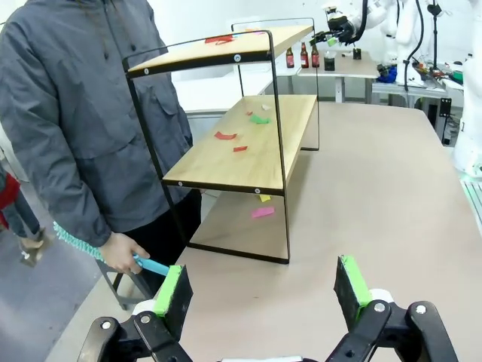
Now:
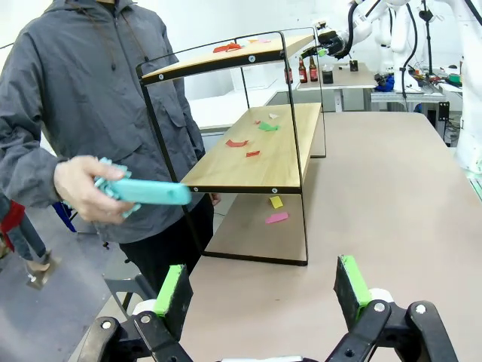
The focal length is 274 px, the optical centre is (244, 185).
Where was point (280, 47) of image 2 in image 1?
[267, 48]
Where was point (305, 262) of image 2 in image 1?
[286, 261]
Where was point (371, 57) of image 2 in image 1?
[375, 46]
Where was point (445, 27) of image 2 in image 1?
[453, 22]
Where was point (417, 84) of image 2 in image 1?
[420, 78]
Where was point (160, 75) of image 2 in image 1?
[146, 69]
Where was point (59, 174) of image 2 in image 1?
moved
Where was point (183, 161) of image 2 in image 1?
[175, 149]
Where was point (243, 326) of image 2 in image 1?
[221, 322]
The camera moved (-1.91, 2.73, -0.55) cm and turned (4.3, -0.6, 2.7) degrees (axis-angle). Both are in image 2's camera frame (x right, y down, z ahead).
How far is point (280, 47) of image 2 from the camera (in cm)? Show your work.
In image 1: (267, 48)
Lens distortion: too large to triangulate
Depth ≈ 28.6 cm
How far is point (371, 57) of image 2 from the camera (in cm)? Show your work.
In image 1: (375, 46)
Lens distortion: too large to triangulate
Depth ≈ 287.2 cm
